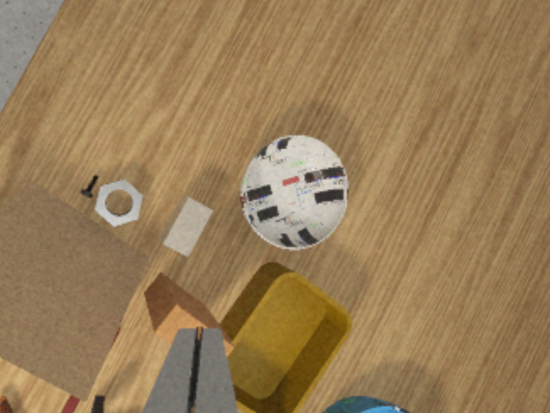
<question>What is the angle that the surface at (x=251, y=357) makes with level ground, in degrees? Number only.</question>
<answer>0</answer>
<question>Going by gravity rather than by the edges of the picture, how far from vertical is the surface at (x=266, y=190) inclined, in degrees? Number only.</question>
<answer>90</answer>
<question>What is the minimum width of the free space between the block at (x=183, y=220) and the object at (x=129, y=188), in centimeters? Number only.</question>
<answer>2.9</answer>
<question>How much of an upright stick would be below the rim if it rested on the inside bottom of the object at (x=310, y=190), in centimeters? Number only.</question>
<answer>3.4</answer>
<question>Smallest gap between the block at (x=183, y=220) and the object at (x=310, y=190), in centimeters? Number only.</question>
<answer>2.9</answer>
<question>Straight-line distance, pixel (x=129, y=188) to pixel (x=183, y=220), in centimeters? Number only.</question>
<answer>5.8</answer>
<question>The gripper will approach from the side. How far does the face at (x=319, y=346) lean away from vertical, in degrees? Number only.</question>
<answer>0</answer>
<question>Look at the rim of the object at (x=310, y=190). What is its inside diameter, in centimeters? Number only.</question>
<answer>10.9</answer>
